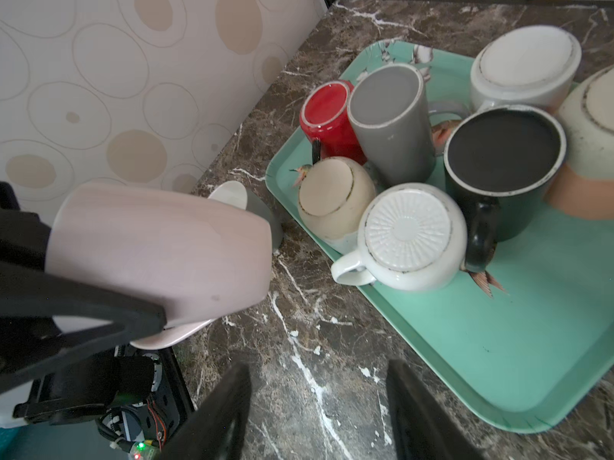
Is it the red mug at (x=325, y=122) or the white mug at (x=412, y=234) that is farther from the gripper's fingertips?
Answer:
The red mug.
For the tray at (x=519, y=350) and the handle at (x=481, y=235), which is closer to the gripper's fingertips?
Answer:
The handle.
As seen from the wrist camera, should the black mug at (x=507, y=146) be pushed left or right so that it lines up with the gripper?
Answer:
Left.
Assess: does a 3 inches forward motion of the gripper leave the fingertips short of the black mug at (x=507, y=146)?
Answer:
Yes.
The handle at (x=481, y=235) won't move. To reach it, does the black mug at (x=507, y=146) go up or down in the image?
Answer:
Down.
